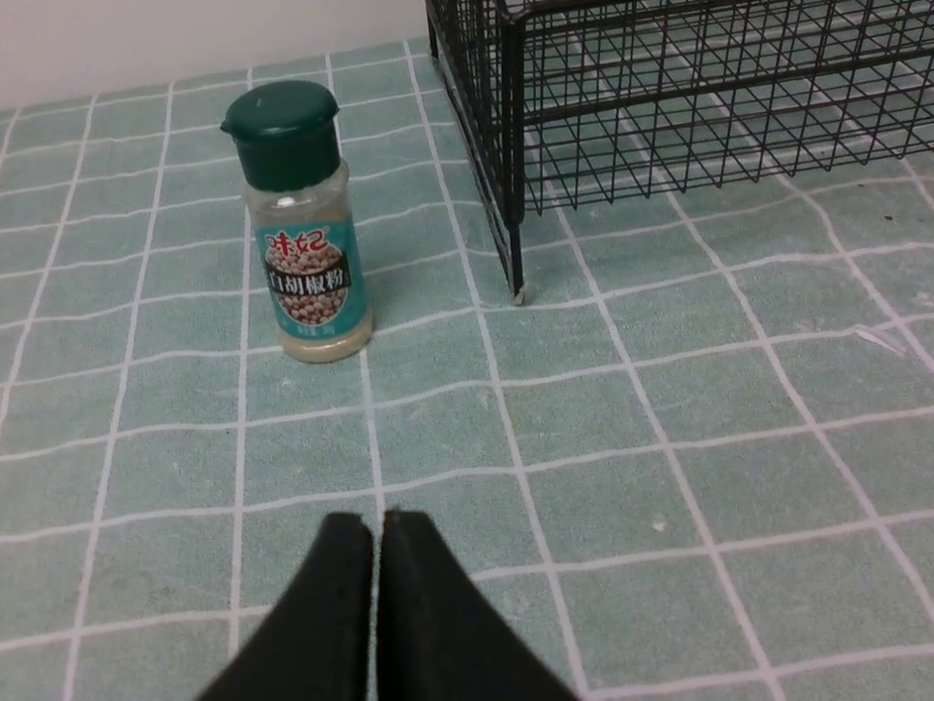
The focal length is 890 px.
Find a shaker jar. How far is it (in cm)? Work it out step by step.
Location: (305, 226)
Edge pixels: (270, 82), (344, 358)
Span in pixels = √((344 - 270)² + (358 - 82)²) = 286 px
Physical span ≈ 10.5 cm
Distance = focal length × physical span / span in pixels = 890 × 10.5 / 286 = 32.7 cm
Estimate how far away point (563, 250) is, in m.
0.38
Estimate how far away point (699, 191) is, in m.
0.40
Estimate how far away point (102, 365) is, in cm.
36.1
